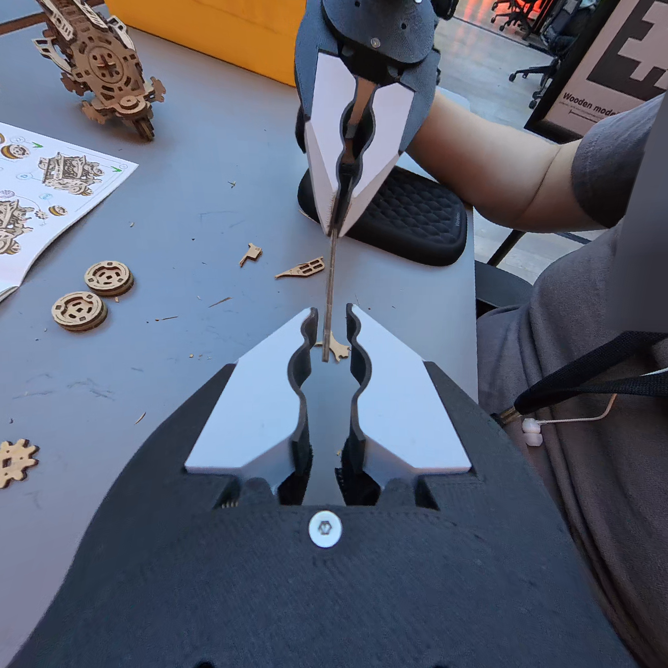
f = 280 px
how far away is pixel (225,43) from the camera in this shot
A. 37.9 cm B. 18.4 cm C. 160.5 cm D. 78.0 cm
A
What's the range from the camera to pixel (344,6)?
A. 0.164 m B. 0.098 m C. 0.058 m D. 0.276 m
A
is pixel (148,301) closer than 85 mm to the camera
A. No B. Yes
A
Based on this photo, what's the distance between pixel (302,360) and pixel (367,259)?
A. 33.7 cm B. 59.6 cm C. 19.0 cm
C
